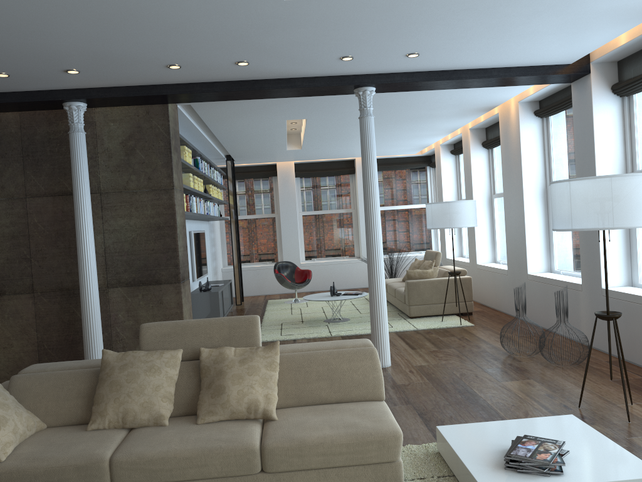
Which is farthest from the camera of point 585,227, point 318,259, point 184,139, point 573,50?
point 318,259

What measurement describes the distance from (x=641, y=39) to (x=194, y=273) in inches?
263

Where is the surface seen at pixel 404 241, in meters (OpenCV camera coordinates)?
(2.00, 0.02, 13.26)

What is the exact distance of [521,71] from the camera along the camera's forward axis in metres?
5.67

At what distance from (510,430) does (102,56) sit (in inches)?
162

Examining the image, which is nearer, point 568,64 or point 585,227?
point 585,227

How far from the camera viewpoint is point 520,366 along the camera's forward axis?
549 cm

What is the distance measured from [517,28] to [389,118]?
12.0 ft

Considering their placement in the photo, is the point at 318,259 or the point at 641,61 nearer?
the point at 641,61

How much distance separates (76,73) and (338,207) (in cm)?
872

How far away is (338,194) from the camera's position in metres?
13.2

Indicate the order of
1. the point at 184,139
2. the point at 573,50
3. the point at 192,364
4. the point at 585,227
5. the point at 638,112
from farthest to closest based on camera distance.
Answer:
the point at 184,139 > the point at 638,112 > the point at 573,50 > the point at 585,227 > the point at 192,364

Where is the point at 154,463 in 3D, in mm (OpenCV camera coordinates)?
(-874, 1167, 2920)

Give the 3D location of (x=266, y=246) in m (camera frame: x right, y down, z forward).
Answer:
(-1.29, 0.13, 13.08)

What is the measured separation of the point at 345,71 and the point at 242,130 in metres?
3.13

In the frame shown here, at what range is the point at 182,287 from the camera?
600 centimetres

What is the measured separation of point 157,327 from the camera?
364 centimetres

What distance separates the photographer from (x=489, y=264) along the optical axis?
9.34 m

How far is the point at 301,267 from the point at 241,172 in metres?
2.58

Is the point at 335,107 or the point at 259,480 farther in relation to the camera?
the point at 335,107

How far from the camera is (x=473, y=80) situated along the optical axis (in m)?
5.71

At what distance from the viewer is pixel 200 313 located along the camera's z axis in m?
8.54

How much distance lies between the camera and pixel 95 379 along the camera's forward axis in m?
3.51
